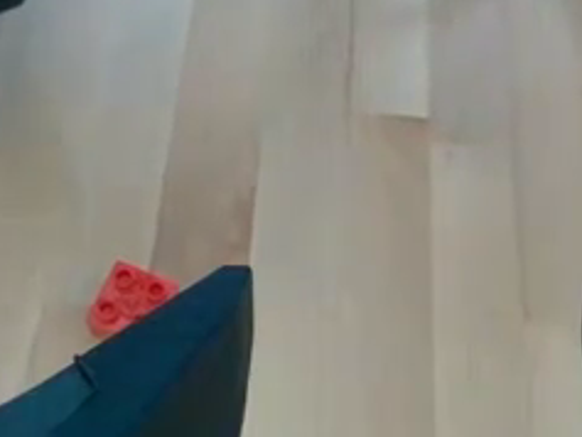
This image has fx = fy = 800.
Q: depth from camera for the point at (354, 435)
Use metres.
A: The point at (354, 435) sits about 0.372 metres away.
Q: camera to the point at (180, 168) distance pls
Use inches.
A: Close to 16.7 inches.
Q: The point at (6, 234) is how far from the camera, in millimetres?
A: Roughly 401 millimetres.
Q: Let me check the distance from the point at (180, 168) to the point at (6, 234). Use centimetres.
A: Approximately 9.1 centimetres.
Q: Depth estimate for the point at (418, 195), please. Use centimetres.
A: Approximately 42.9 centimetres.
